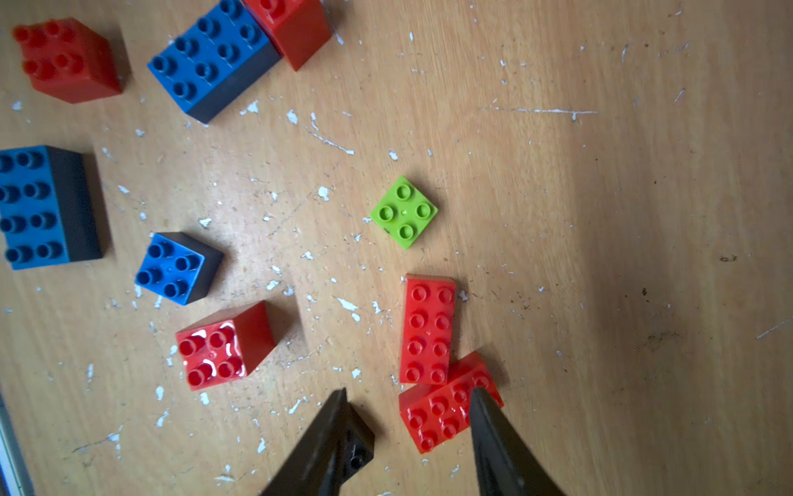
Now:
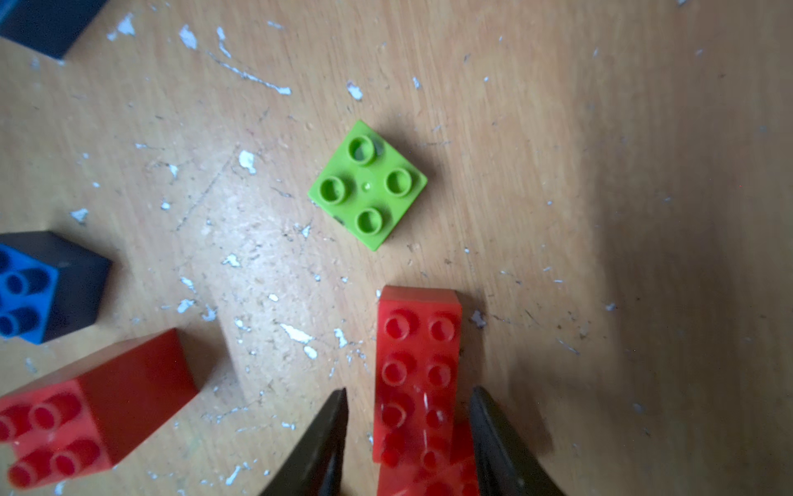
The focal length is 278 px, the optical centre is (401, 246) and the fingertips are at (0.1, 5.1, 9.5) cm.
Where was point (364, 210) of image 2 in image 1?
[403, 225]
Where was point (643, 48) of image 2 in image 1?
[555, 142]
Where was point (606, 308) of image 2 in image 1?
[539, 290]
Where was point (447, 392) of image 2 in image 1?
[447, 335]
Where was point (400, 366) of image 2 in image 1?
[419, 318]
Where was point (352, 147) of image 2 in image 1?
[398, 190]
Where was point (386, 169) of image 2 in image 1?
[416, 203]
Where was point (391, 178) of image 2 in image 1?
[419, 208]
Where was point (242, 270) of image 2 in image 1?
[314, 262]
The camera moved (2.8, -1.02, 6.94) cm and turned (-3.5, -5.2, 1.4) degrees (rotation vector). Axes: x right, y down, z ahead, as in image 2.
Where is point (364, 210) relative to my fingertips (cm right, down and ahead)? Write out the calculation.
Same point in image 1: (403, 225)
Lens distortion: small
With the camera's turn undone = (403, 225) rotated by (3.5, 5.2, -1.4) degrees = (428, 207)
Parallax in x = 428 − 364 = 64 px
Pixels from centre = 428 − 401 = 27 px
Depth = (focal length × move right − pixels from centre × move ahead) / parallax = (278 × 2.8 − 27 × 6.94) / 64 = (778.4 − 187.38) / 64 = 591.02 / 64 = 9.2 cm
Right of the camera = (x − centre x) × depth / focal length = (364 − 401) × 9.2 / 278 = -1.2 cm
Down from the camera = (y − centre y) × depth / focal length = (210 − 246) × 9.2 / 278 = -1.2 cm
From the fingertips = (right, down, depth) − fingertips = (-1.2, -1.2, 9.2) − (0.1, 5.1, 9.5) = (-1.3, -6.3, -0.3) cm
Between the fingers? no
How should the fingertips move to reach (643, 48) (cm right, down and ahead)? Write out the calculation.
Same point in image 1: (555, 142)
Lens distortion: small
With the camera's turn undone = (555, 142) rotated by (3.5, 5.2, -1.4) degrees = (592, 111)
Parallax in y = 111 − 48 = 63 px
Pixels from centre = 111 − 246 = -135 px
Depth = (focal length × move down − pixels from centre × move ahead) / parallax = (278 × (-1.02) − (-135) × 6.94) / 63 = (-283.56 − (-936.9)) / 63 = 653.34 / 63 = 10.4 cm
Right of the camera ≈ 9.1 cm
Down from the camera ≈ -6.9 cm
From the fingertips = (right, down, depth) − fingertips = (9.1, -6.9, 10.4) − (0.1, 5.1, 9.5) = (9.0, -12.0, 0.9) cm
Between the fingers? no
